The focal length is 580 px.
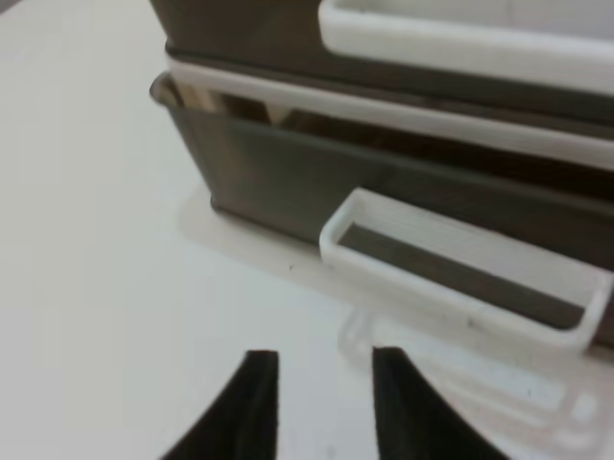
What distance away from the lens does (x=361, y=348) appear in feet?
0.84

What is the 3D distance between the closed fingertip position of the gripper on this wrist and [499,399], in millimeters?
138

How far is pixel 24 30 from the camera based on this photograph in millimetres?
496

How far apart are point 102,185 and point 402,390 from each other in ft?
0.98

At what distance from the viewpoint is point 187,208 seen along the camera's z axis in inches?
12.95

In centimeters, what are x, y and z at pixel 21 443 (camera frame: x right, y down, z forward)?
(-12.9, 9.5, 26.5)

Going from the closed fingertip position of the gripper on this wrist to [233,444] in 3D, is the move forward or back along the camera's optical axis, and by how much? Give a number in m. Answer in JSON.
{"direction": "back", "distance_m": 0.037}

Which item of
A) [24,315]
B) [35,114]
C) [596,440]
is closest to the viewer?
[596,440]

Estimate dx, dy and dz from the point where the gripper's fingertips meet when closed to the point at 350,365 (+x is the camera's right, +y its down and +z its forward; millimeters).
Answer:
(15, 28, 132)

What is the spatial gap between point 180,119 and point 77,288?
0.11 m

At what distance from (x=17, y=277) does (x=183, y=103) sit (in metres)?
0.14

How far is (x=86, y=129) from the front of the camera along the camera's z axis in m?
0.39

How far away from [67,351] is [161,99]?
0.13m

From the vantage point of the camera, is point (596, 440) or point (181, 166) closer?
point (596, 440)

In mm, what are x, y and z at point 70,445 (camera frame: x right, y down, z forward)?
(-105, 94, 259)

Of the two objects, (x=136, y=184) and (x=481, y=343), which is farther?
(x=136, y=184)

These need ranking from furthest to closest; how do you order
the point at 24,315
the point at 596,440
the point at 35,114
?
the point at 35,114 → the point at 24,315 → the point at 596,440

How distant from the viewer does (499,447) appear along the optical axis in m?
0.22

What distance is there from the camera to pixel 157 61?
42.7 centimetres

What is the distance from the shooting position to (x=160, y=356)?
0.28 metres

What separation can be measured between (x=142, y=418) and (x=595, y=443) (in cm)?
18.2

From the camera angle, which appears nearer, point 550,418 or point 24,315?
point 550,418

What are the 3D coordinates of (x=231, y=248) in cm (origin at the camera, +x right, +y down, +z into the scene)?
(-4.0, 0.9, 30.5)

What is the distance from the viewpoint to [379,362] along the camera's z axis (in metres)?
0.11

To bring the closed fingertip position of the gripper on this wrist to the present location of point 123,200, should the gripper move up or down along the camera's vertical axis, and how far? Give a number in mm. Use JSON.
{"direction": "up", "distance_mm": 48}

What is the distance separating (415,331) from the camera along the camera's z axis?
0.26 metres
